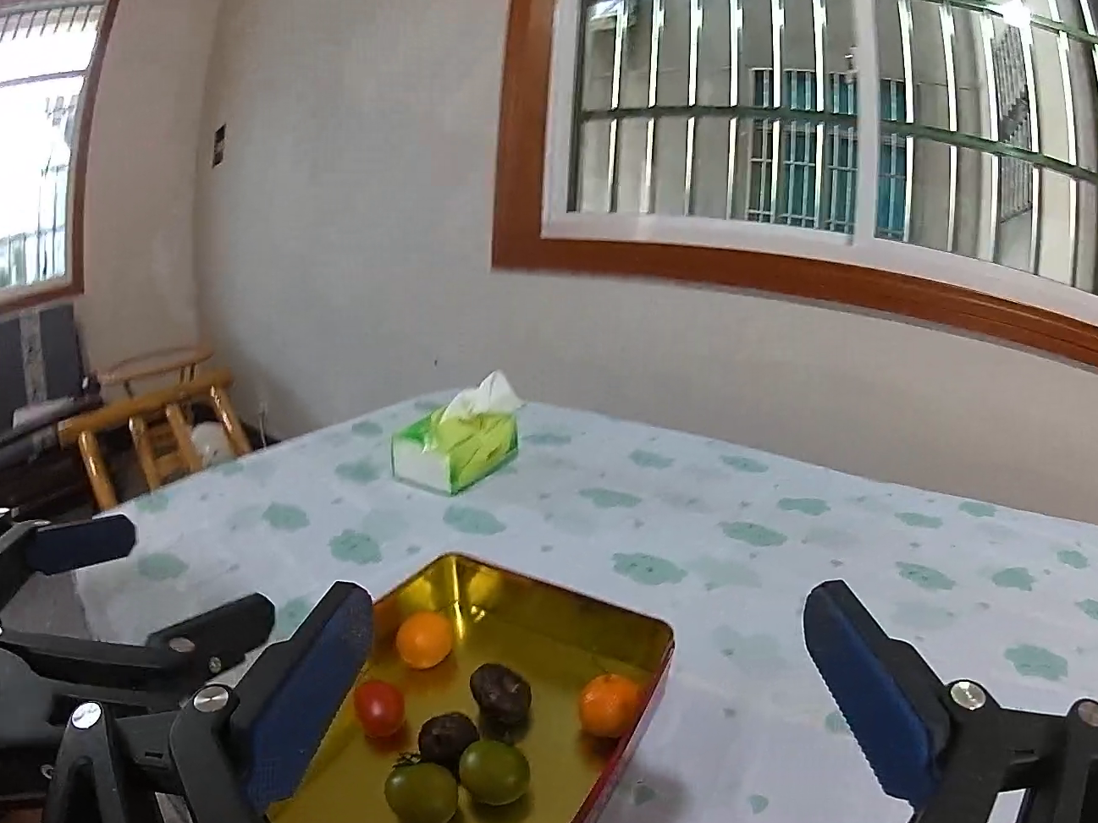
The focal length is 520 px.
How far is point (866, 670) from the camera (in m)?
0.081
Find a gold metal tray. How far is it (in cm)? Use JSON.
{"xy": [562, 638], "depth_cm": 33.8}
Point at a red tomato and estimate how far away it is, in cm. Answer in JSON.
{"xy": [379, 706], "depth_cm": 24.6}
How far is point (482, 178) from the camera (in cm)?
106.0
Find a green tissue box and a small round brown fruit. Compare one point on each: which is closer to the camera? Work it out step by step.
Green tissue box: pixel (440, 454), depth ≈ 53.4 cm
Small round brown fruit: pixel (501, 691), depth ≈ 26.8 cm
Comparison: 26.8 < 53.4
Answer: small round brown fruit
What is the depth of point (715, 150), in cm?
100.3
